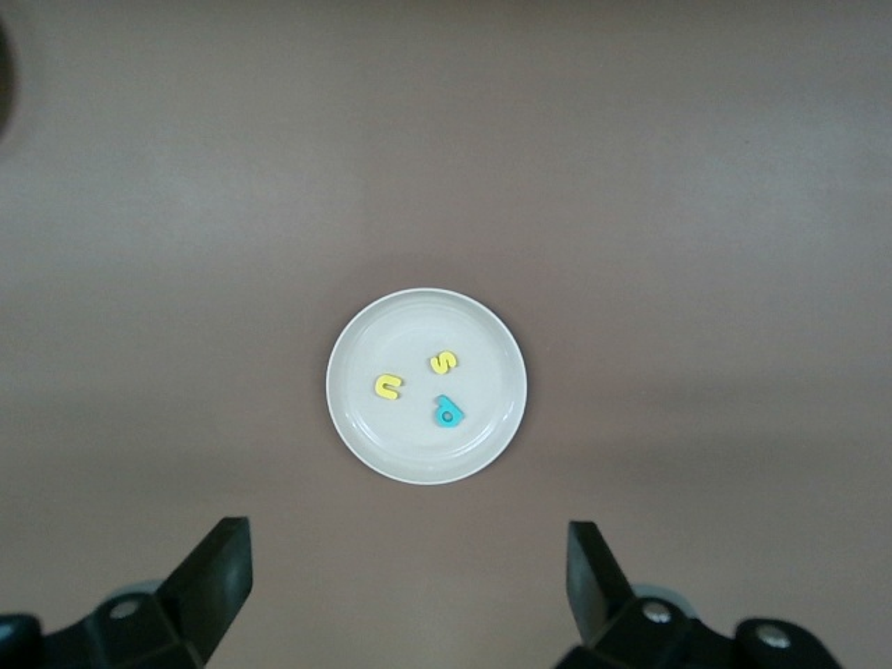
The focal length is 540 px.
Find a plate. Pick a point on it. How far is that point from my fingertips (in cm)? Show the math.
Where the fingertips would meet: pixel (414, 533), depth ≈ 16.4 cm
Plate: pixel (425, 379), depth ≈ 55.1 cm
Ahead = object depth - fingertip depth = 55.1 - 16.4 = 38.7 cm
Right of the fingertips ≈ -1.3 cm
Down from the fingertips ≈ -1.6 cm
Straight-line distance = √(ahead² + right² + down²) = √(38.7² + (-1.3)² + (-1.6)²) = 38.8 cm
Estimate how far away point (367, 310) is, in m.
0.53
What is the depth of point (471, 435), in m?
0.55
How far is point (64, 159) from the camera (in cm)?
53.7
